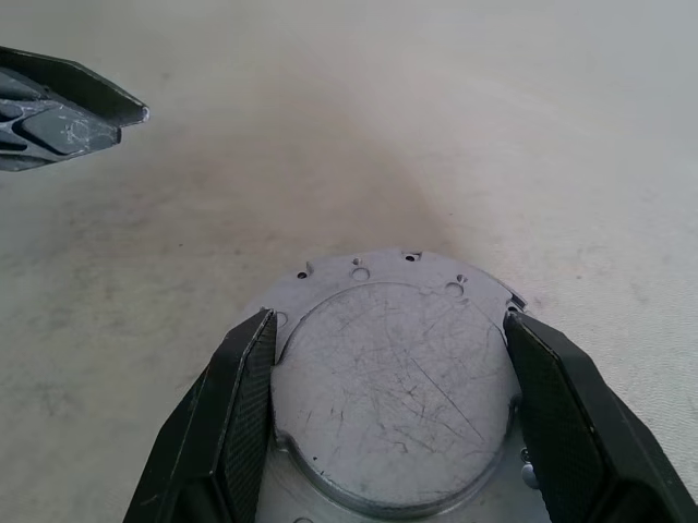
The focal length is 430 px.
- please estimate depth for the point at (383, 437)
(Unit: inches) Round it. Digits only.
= 3
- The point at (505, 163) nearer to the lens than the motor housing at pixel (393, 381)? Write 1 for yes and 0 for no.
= 0
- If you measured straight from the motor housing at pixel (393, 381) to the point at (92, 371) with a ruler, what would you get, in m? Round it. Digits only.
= 0.08
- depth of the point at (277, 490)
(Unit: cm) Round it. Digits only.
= 8
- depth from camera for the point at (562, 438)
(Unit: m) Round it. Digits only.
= 0.07
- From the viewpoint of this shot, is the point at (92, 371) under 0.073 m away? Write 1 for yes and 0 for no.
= 0
